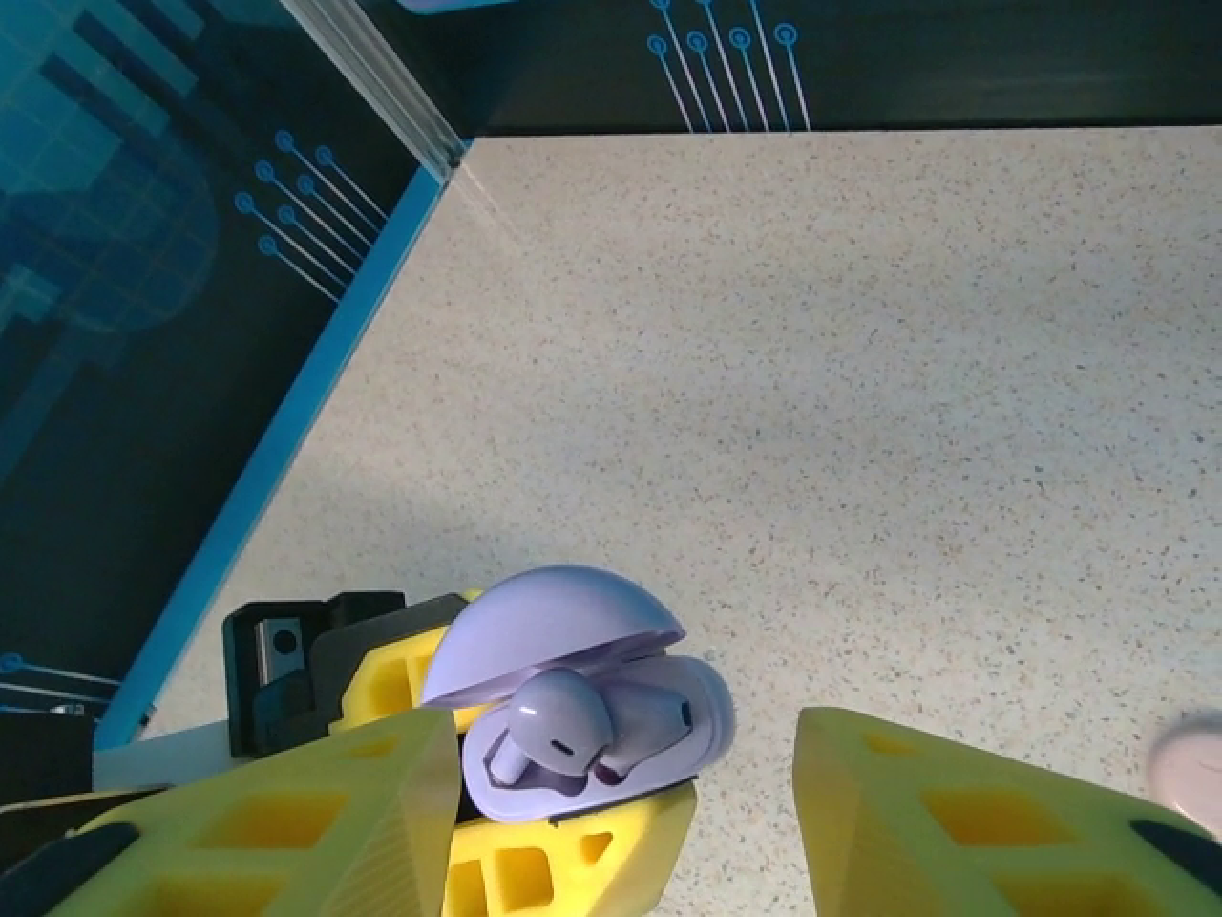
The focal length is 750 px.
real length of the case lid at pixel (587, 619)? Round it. 4cm
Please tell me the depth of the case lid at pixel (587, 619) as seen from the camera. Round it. 12cm
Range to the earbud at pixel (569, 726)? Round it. 11cm
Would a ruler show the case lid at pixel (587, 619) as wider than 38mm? no
